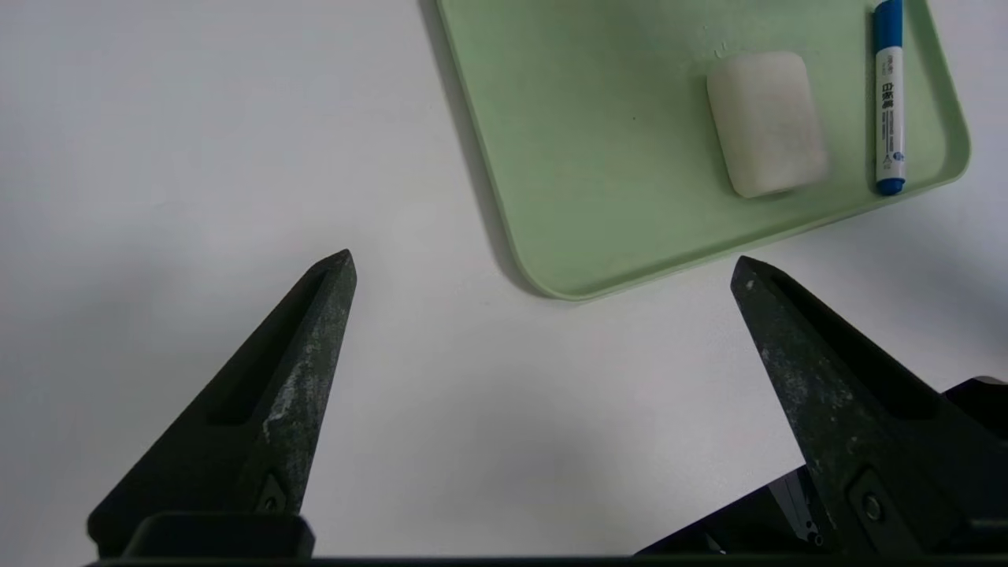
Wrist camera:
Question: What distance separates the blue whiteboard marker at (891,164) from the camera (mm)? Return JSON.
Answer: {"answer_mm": 347}

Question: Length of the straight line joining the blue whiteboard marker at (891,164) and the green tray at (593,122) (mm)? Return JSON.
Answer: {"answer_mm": 222}

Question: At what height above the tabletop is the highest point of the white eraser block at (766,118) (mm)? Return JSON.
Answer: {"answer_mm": 29}

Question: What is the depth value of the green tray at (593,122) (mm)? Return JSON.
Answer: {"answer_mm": 294}

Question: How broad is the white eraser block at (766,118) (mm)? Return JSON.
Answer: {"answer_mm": 63}

